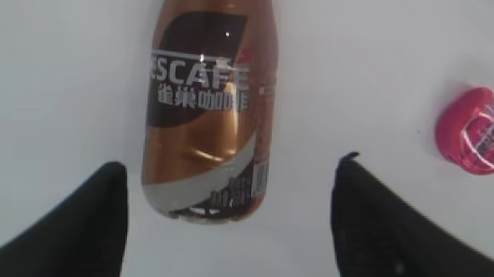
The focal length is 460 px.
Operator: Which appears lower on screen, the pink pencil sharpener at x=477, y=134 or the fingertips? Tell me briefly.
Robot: In the frame, the fingertips appear lower than the pink pencil sharpener at x=477, y=134.
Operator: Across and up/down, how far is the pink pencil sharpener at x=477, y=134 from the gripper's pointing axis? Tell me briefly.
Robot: You'd move 0.126 m right and 0.041 m down.
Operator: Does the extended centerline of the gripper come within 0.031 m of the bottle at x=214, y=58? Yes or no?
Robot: Yes
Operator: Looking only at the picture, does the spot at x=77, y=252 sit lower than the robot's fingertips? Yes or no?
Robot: Yes.
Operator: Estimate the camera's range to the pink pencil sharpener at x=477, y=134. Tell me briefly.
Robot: It's roughly 0.235 m from the lens.
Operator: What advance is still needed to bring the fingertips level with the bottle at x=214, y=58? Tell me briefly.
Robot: 0.072 m forward.
